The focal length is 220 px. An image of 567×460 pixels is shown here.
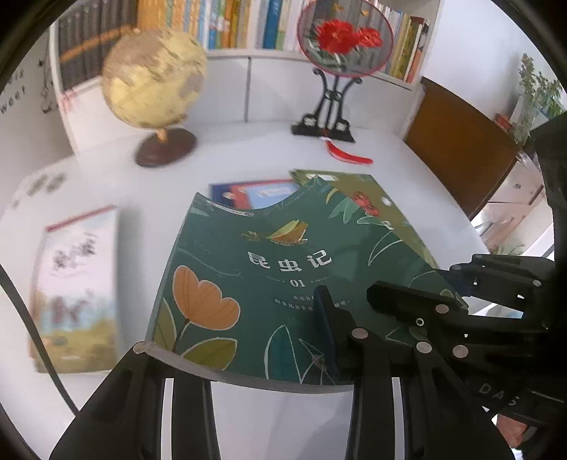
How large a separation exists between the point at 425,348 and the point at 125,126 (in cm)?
62.8

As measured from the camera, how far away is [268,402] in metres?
0.163

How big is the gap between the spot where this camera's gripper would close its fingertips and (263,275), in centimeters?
1.5

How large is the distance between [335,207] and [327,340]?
0.144 meters

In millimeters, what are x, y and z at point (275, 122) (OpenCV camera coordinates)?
(-15, -287, 499)

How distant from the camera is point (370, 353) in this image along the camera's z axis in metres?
0.067

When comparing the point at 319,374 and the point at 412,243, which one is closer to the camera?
the point at 319,374

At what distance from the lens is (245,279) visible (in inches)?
4.86

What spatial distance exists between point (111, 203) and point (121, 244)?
10.3 centimetres

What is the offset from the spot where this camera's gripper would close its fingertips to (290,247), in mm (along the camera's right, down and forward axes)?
(7, -25, 45)

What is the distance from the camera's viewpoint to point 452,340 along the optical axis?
64mm

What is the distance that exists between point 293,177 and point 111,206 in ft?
0.926

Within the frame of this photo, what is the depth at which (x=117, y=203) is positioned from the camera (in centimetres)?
28.4

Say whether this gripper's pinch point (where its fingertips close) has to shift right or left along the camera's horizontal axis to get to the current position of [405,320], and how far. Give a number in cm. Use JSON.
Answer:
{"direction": "right", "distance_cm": 7.0}

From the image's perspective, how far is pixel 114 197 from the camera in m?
0.291

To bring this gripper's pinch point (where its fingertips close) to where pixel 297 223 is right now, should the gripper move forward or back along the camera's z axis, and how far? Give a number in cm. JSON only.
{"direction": "forward", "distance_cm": 7.7}

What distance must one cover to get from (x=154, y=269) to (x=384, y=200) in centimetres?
36.3

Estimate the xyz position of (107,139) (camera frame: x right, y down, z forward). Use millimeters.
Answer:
(-446, -249, 386)

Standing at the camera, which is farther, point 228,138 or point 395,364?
point 228,138

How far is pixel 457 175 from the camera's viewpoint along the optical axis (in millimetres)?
423

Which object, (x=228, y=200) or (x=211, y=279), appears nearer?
(x=211, y=279)

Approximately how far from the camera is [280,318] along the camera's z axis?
0.347 ft

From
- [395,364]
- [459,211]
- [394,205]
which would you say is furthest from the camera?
[459,211]

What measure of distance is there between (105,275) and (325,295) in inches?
9.56

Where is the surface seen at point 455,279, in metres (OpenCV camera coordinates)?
(0.110, 0.027, 0.104)

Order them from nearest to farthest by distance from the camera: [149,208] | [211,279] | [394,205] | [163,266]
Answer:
[211,279], [163,266], [149,208], [394,205]

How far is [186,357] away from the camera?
0.064m
